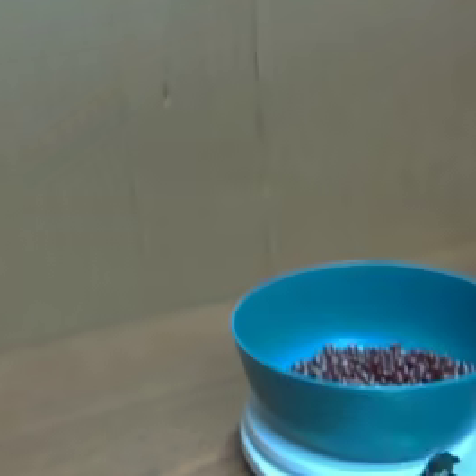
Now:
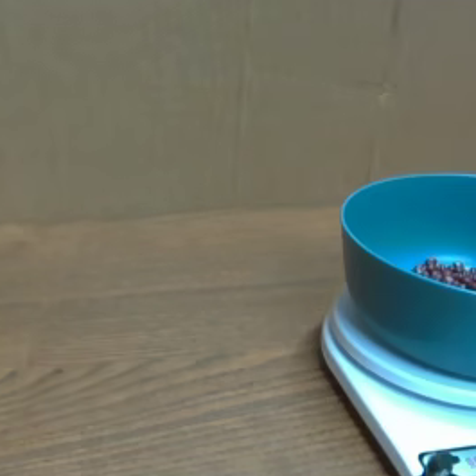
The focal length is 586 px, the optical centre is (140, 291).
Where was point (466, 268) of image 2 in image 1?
[359, 349]
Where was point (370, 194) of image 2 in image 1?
[258, 298]
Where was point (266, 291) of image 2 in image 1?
[187, 398]
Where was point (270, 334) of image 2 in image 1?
[195, 443]
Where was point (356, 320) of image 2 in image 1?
[265, 419]
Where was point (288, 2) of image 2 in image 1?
[162, 129]
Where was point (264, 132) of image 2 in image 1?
[164, 242]
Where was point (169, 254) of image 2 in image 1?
[92, 374]
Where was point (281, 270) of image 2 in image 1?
[199, 373]
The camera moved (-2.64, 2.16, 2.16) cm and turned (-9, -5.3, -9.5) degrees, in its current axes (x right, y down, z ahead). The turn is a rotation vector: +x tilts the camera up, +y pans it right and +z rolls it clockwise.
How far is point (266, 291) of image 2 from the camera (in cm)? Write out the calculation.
Same point in image 1: (187, 398)
Lens distortion: small
Without the rotation = (187, 398) rotated by (9, 5.3, 9.5) degrees = (230, 316)
Disparity in x = 230 - 266 = -36 px
Pixels from centre = 230 - 140 = 90 px
Depth = (focal length * move right - pixels from centre * move ahead) / disparity = (586 * (-2.64) - 90 * 2.16) / (-36) = (-1547.04 - 194.4) / (-36) = -1741.44 / (-36) = 48.4 cm
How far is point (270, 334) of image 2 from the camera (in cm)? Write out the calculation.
Same point in image 1: (195, 443)
Lens distortion: small
Without the rotation = (195, 443) rotated by (9, 5.3, 9.5) degrees = (230, 361)
Disparity in x = 230 - 270 = -40 px
Pixels from centre = 230 - 140 = 90 px
Depth = (focal length * move right - pixels from centre * move ahead) / disparity = (586 * (-2.64) - 90 * 2.16) / (-40) = (-1547.04 - 194.4) / (-40) = -1741.44 / (-40) = 43.5 cm
